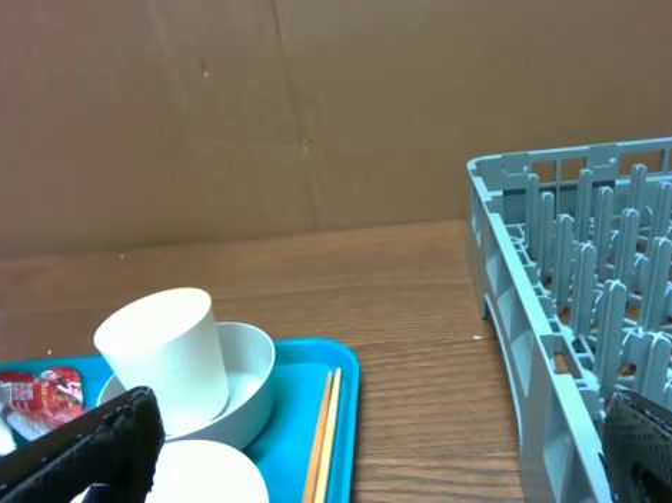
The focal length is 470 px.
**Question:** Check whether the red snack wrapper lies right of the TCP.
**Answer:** Nope.

